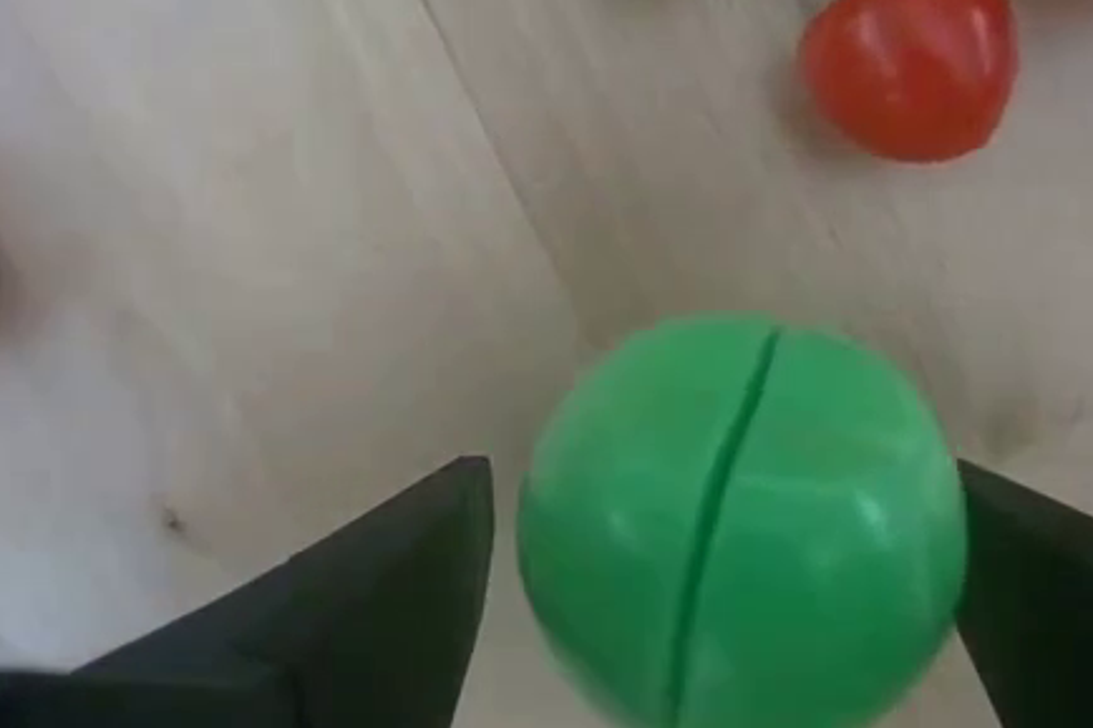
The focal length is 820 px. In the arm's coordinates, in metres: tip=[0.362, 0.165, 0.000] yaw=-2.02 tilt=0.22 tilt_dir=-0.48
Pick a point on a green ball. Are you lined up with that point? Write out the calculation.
Green ball: at (736, 532)
Spot straight below the gripper: (731, 493)
Gap right in the picture ~ -0.003 m
Gap up in the picture ~ 0.005 m (as if seen from straight overhead; perspective puts the point's pixel below the landing spot)
Picture right, in the arm's axes = (cos(yaw), sin(yaw)) = (cos(-2.02), sin(-2.02)) = (-0.434, -0.901)
Picture up, in the arm's axes = (-sin(yaw), cos(yaw)) = (0.901, -0.434)
Move = gap right * picture right + gap up * picture up = -0.003 * (-0.434, -0.901) + 0.005 * (0.901, -0.434) = (0.006, 0.001) m
Target = tip + move = (0.362, 0.165) + (0.006, 0.001) = (0.368, 0.166) m
Length of the move = sqrt(0.006**2 + 0.001**2) = 0.006 m
Lined up (within 0.02 m)? 0.006 < 0.02, so yes
